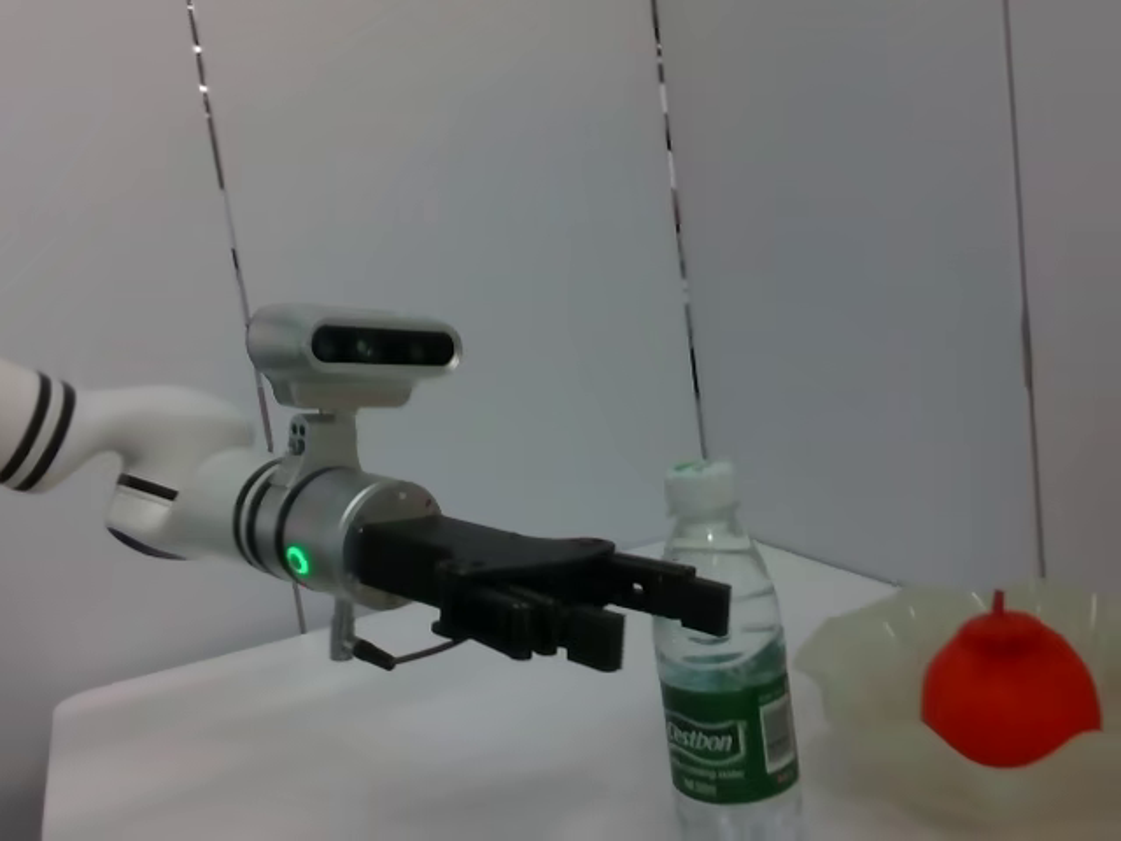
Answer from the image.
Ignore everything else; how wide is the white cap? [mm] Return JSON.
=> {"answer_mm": 31}
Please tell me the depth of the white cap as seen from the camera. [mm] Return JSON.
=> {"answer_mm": 471}
